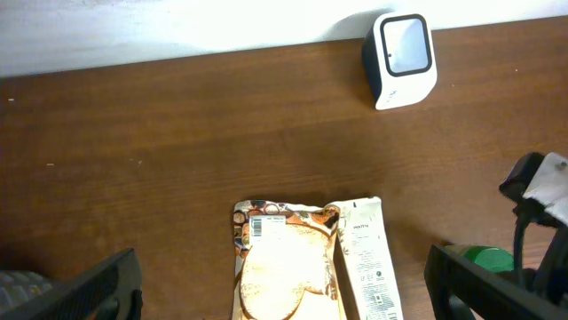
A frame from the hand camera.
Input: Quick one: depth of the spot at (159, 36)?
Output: Approximately 42.8 cm.
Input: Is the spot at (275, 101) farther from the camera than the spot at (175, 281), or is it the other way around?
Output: The spot at (275, 101).
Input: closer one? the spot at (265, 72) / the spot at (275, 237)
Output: The spot at (275, 237).
